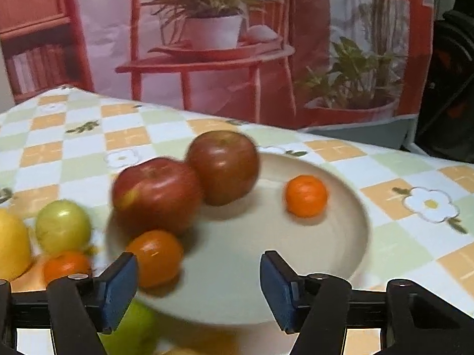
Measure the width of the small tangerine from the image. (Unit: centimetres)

~3.4 centimeters

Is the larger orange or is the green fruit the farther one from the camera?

the larger orange

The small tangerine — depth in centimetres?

~28.5 centimeters

